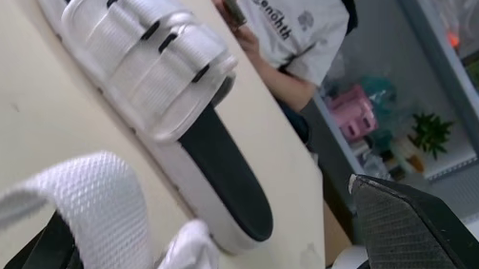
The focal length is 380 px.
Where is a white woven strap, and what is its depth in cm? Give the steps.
Location: (160, 65)
Edge pixels: (104, 93), (181, 5)
Span in the image = sqrt((181 - 104)**2 + (93 - 5)**2) = 117 px
Real span ~ 7.7 cm
Distance from the camera = focal length * real span / span in the image = 380 * 7.7 / 117 = 25.0 cm
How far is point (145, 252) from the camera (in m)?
0.07
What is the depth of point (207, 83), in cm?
23.9
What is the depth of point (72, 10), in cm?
22.7
